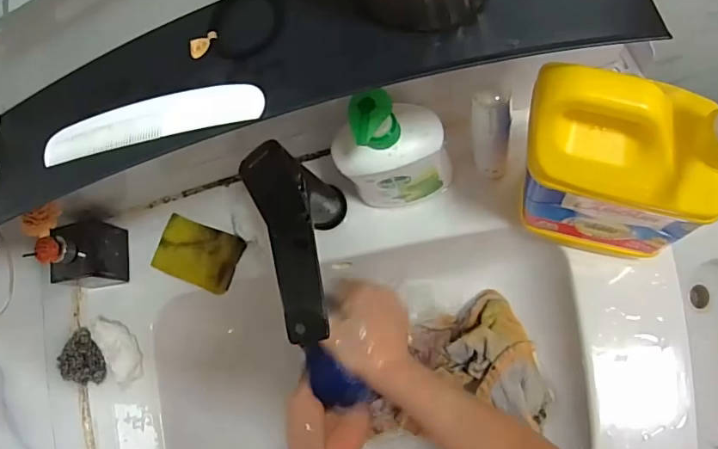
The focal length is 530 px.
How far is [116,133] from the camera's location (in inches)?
11.99

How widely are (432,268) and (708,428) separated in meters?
0.959

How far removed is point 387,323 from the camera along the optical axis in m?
0.511

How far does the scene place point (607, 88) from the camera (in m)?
0.277

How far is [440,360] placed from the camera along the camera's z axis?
0.582 metres

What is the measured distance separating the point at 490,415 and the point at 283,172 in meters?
0.249

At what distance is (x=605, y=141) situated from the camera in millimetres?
298

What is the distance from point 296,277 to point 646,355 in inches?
13.97

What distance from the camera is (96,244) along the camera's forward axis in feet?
1.865

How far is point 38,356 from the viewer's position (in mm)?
528

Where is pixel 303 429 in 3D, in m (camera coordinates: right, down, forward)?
(-0.049, 0.186, 0.455)

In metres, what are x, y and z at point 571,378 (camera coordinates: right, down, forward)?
(0.220, 0.146, 0.493)

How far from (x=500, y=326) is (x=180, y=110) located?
1.342 feet

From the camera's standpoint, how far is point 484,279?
597 millimetres

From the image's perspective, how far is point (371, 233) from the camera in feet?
1.848

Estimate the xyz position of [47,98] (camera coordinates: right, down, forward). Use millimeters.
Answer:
(-224, -104, 339)

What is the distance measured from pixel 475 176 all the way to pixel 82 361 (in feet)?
1.647
